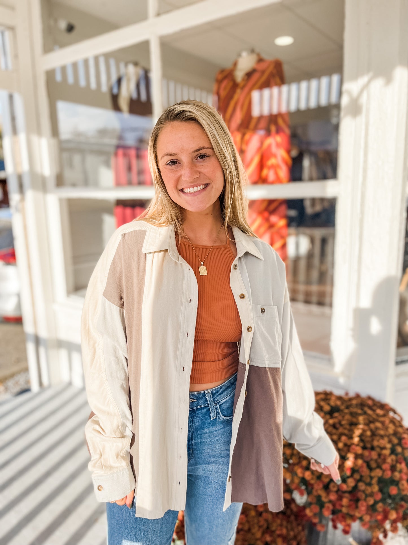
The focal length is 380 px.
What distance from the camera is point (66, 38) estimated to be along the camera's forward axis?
9.13 feet

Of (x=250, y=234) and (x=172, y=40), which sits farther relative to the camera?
(x=172, y=40)

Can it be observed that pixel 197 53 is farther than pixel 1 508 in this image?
Yes

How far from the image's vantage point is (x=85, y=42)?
261cm

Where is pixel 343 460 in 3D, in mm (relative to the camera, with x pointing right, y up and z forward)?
(577, -776, 1561)

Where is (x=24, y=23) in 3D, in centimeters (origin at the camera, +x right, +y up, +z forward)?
(-132, 183, 278)

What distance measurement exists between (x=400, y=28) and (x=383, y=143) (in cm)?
46

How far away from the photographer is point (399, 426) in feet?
5.57

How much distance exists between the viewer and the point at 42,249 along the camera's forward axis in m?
3.14

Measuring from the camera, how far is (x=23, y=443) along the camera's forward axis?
2.49 m

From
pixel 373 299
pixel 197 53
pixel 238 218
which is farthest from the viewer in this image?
pixel 197 53

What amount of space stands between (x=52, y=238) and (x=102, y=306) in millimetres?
2390

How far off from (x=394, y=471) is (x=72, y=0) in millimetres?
3447

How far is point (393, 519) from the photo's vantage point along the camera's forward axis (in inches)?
60.5

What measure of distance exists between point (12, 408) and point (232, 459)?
2.38m

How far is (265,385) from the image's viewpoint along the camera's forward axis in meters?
1.11

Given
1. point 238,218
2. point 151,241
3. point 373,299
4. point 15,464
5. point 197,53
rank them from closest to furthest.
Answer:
point 151,241
point 238,218
point 373,299
point 15,464
point 197,53

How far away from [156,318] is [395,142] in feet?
4.45

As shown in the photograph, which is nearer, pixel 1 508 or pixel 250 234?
pixel 250 234

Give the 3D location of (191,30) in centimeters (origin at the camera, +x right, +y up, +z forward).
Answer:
(-7, 144, 225)

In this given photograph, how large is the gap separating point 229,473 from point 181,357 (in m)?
0.38

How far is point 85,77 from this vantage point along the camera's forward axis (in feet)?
9.36

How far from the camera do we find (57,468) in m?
2.29
